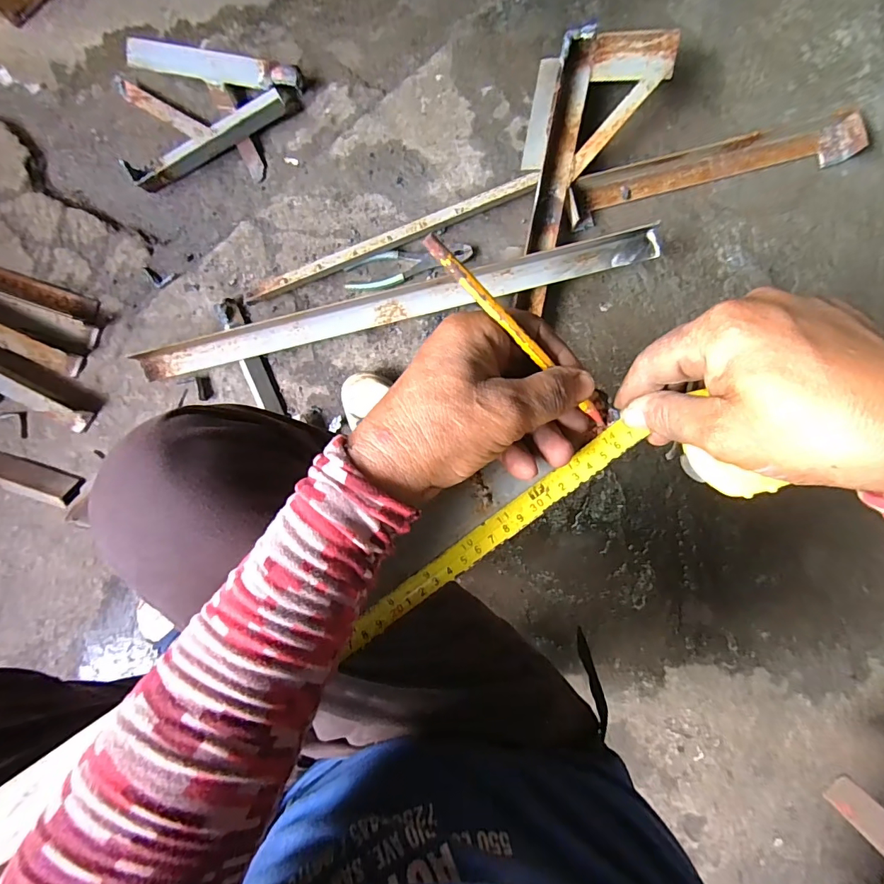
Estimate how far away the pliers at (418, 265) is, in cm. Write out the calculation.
Edge pixels: (345, 289), (474, 246)
Physical size across the line of sight ≈ 21.1 cm
Apparent size = √((474 − 345)² + (289 − 246)²) = 136 px
Focal length ≈ 450 px
Distance from the camera = focal length × physical size / apparent size = 450 × 21.1 / 136 = 69.8 cm
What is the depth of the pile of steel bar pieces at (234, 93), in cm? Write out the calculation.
Edge pixels: (118, 86), (304, 86)
Physical size across the line of sight ≈ 28.5 cm
Apparent size = 304 − 118 = 186 px
Distance from the camera = focal length × physical size / apparent size = 450 × 28.5 / 186 = 69.0 cm
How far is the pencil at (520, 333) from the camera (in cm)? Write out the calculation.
Edge pixels: (425, 237), (604, 425)
Physical size across the line of sight ≈ 13.5 cm
Apparent size = √((604 − 425)² + (425 − 237)²) = 260 px
Distance from the camera = focal length × physical size / apparent size = 450 × 13.5 / 260 = 23.4 cm
